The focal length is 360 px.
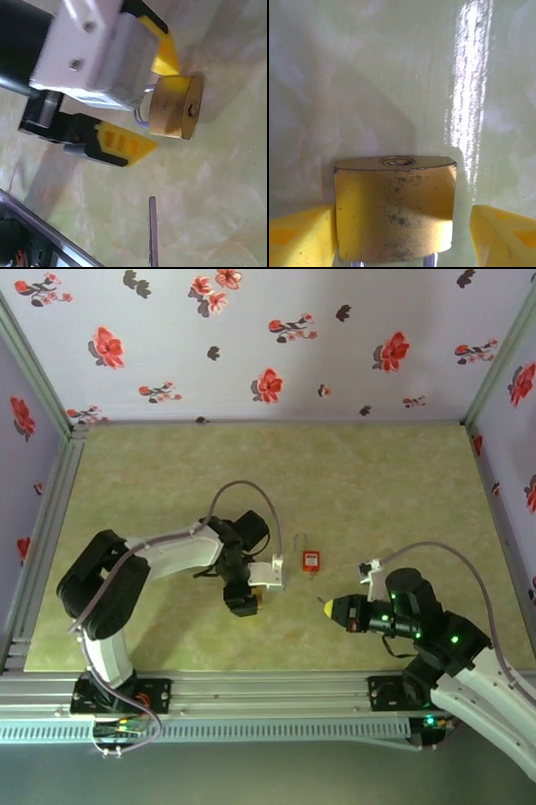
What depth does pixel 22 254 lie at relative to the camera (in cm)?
45.9

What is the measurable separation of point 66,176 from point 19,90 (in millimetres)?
207

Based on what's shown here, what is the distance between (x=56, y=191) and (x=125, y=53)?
0.980 feet

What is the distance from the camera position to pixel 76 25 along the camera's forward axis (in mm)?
181

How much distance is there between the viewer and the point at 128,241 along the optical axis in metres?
0.315

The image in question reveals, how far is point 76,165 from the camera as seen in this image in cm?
40.8

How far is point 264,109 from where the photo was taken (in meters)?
0.231

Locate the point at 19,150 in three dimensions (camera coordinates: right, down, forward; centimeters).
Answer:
(-17.3, 2.7, 55.1)

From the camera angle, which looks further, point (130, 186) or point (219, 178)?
point (130, 186)

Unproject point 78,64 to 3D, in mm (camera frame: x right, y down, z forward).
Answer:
(-26, -33, 175)

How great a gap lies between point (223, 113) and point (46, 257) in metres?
0.284

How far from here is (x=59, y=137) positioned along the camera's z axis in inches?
9.45

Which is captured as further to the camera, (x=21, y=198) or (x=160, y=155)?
(x=21, y=198)

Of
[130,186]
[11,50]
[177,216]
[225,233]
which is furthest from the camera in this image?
[130,186]

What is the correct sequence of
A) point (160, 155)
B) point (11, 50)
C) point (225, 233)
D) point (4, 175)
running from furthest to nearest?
1. point (4, 175)
2. point (160, 155)
3. point (225, 233)
4. point (11, 50)

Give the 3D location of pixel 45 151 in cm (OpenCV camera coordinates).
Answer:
(-11.7, 2.4, 48.0)

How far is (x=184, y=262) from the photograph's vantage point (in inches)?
10.25

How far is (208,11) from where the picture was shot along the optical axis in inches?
11.27

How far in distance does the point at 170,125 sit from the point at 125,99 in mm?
88

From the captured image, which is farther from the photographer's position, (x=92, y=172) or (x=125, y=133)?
(x=92, y=172)

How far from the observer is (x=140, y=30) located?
0.179 m

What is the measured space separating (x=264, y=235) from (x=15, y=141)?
44.4cm

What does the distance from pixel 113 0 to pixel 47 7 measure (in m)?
0.418
